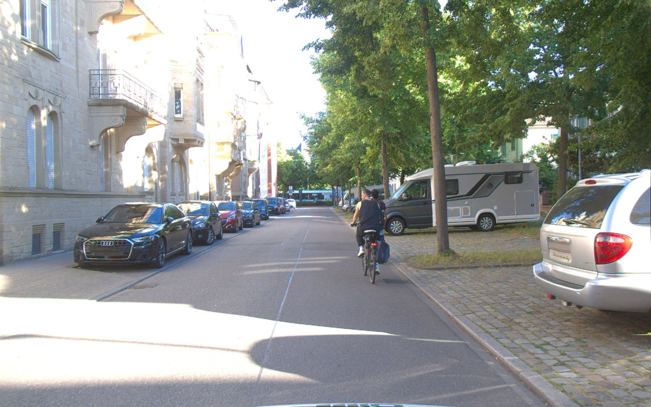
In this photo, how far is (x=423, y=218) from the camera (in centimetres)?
2214

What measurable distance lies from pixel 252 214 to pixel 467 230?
543 inches

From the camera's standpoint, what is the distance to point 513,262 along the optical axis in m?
12.1

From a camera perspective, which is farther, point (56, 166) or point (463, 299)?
point (56, 166)

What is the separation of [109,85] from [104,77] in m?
0.31

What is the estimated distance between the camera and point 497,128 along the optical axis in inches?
738

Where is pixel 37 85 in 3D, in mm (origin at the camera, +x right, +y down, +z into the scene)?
(-7689, -2852, 14340)

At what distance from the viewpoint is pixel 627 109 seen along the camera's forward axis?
11705mm

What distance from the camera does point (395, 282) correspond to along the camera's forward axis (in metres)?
10.5

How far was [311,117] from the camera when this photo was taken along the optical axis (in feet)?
124

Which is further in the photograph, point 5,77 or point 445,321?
point 5,77

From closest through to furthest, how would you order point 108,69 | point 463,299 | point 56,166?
point 463,299, point 56,166, point 108,69

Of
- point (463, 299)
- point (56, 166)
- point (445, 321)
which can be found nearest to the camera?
point (445, 321)

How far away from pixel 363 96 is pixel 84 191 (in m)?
13.6

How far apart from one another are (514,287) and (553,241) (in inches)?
109

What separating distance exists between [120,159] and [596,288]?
18.3 meters

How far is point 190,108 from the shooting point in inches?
1092

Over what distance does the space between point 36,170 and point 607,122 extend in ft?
46.2

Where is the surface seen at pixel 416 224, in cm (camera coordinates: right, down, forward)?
(345, 94, 2211)

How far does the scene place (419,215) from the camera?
22126 mm

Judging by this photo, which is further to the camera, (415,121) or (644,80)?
(415,121)

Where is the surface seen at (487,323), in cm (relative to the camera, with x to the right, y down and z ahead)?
(197, 148, 689)

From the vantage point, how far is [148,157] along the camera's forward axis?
1004 inches
